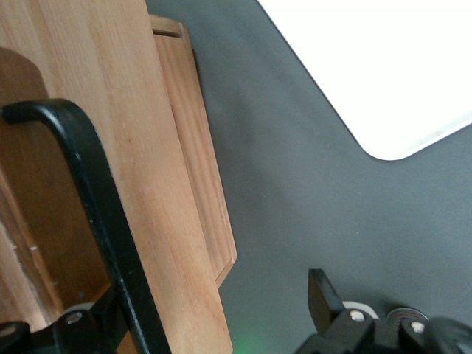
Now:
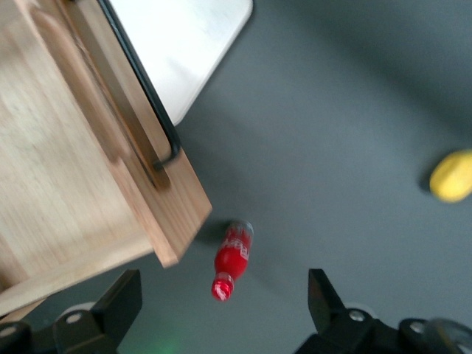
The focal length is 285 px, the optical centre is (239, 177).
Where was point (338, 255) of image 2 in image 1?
out of view
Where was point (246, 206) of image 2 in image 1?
[440, 300]
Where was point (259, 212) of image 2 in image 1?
[458, 314]
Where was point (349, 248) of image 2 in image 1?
out of view
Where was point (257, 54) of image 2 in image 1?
out of view
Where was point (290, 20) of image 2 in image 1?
out of view
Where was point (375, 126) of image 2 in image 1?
out of view
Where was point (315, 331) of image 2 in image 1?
on the gripper
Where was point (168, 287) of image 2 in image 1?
[274, 329]
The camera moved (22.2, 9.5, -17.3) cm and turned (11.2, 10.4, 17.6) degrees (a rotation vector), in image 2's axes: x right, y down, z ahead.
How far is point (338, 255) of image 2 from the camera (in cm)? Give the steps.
In image 1: out of view, so can't triangulate
Depth by eye ≈ 54.7 cm
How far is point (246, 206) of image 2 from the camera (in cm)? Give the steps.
In image 1: (440, 300)
Lens distortion: small
With the camera's turn undone = (440, 300) rotated by (-11.2, -10.4, -17.6) degrees = (417, 293)
Parallax in x = 417 - 246 = 171 px
Pixels from centre = 417 - 239 = 178 px
Depth = (focal length · move right - pixels from centre · move ahead) / parallax = (285 · 22.2 - 178 · (-17.3)) / 171 = (6327 - (-3079.4)) / 171 = 9406.4 / 171 = 55.0 cm
